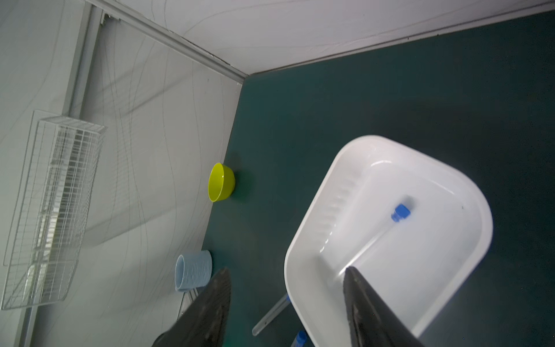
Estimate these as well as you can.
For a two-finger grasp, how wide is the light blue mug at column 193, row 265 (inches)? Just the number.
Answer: 4.2
